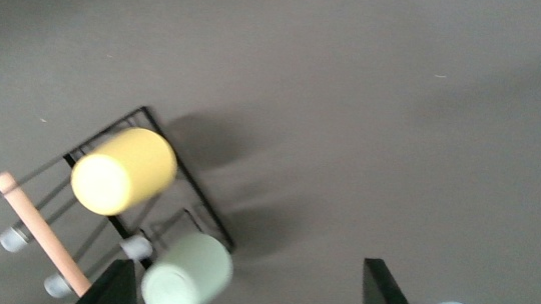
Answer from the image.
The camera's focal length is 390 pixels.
From which side should air be blown at the yellow cup at (124, 170) to move it away from the photo's middle, left or right?
a: left
b: right
b
Suppose the picture is shown in a mirror. Does the grey-green cup at (187, 277) then appear on the right?
a: yes
b: no
a
